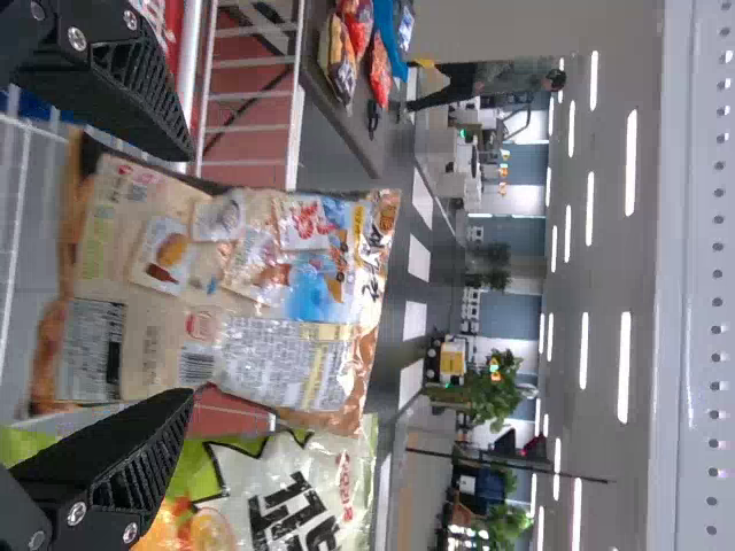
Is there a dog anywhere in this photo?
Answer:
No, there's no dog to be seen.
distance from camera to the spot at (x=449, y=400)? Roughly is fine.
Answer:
Approx. 6.41 metres
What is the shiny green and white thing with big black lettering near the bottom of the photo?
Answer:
It's a snack or food package with Korean writing on it.
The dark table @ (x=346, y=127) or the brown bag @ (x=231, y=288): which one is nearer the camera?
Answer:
The brown bag
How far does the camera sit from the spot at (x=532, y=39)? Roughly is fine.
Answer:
Approx. 1.96 metres
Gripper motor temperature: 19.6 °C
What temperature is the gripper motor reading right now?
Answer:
The gripper motor is reading 19.6 °C.
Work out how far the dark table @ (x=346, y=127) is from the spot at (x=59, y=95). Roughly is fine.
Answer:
Approx. 1.19 metres
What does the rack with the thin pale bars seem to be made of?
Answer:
Metal wire
